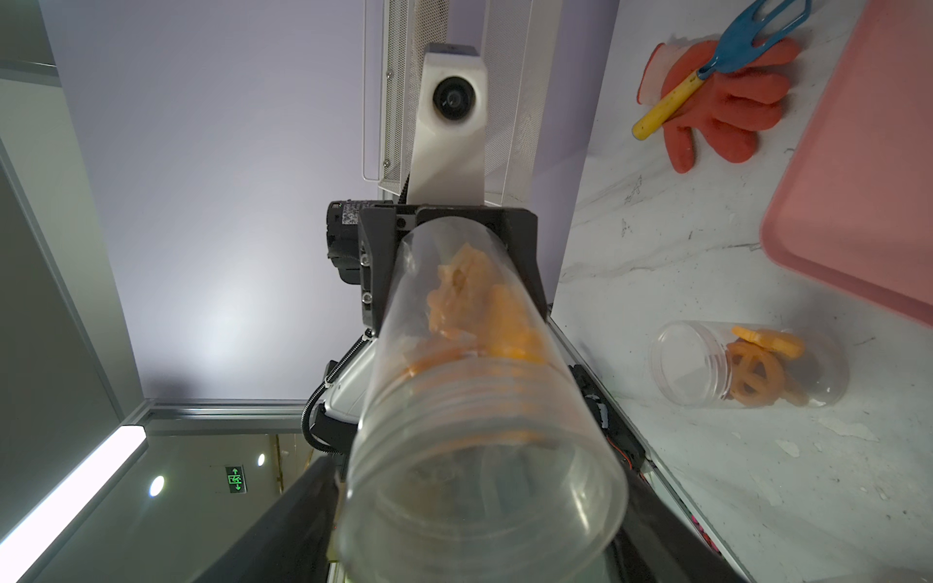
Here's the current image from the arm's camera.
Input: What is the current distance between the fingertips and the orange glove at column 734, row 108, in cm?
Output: roughly 42.8cm
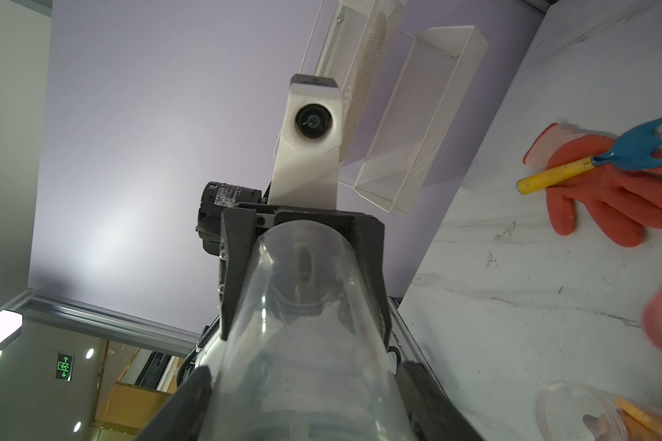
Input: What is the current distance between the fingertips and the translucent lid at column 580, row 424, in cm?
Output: roughly 30.2cm
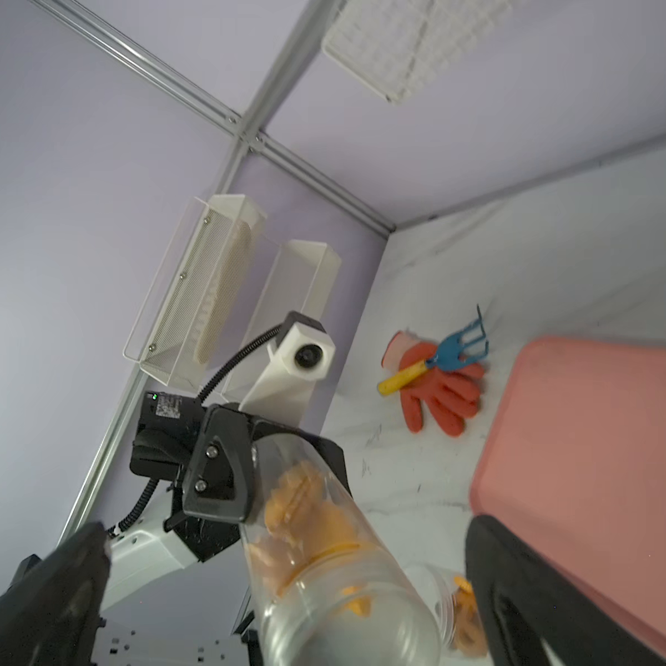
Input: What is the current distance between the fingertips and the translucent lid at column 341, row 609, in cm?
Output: roughly 5.5cm
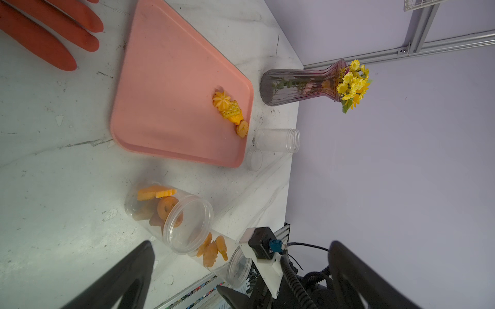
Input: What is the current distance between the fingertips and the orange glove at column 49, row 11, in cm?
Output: roughly 27.8cm
